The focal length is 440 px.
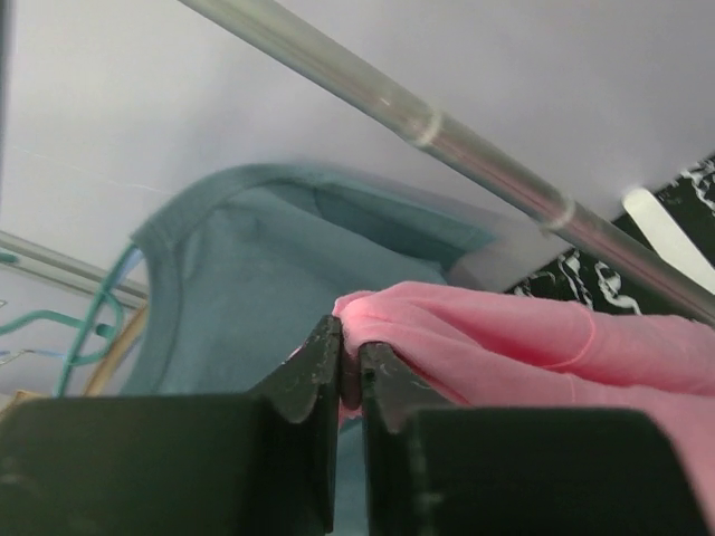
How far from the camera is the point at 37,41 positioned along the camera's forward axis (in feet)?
1.178

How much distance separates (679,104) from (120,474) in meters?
0.531

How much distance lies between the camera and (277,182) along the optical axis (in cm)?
41.8

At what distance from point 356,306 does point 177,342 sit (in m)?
0.271

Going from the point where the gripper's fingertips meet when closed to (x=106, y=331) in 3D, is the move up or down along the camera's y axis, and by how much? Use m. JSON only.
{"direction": "down", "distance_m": 0.028}

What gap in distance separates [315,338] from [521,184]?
170 mm

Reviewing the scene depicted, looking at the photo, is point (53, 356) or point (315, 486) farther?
point (53, 356)

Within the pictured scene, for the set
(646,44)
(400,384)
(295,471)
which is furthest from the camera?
(646,44)

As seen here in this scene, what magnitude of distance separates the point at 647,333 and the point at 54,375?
53.6 cm

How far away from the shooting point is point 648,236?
1.507 ft

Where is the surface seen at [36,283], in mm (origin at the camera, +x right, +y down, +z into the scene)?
(-398, 14, 532)

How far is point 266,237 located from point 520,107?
0.270 m

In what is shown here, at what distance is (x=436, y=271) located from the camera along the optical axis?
0.476 meters

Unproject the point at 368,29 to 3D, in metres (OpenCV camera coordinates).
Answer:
(0.007, -0.200, 0.357)

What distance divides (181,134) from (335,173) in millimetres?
155

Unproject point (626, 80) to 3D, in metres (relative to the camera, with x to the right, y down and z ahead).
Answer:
(0.245, -0.175, 0.395)

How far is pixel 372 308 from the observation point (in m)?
0.143

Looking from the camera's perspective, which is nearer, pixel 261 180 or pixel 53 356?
pixel 261 180

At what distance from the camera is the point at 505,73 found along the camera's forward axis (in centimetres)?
38.8

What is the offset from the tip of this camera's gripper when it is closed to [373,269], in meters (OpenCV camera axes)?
(0.017, -0.022, 0.305)

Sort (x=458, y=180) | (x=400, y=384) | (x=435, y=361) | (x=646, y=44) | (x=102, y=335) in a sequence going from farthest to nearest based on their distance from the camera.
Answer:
(x=458, y=180), (x=646, y=44), (x=102, y=335), (x=435, y=361), (x=400, y=384)

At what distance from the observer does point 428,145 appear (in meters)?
0.220

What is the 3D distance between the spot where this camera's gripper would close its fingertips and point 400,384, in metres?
0.062

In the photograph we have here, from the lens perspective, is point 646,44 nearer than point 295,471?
No

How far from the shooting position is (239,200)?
0.394 metres

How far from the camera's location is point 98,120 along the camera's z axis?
411 mm

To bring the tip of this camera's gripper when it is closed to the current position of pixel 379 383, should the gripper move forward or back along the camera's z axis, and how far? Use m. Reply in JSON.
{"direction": "back", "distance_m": 0.060}
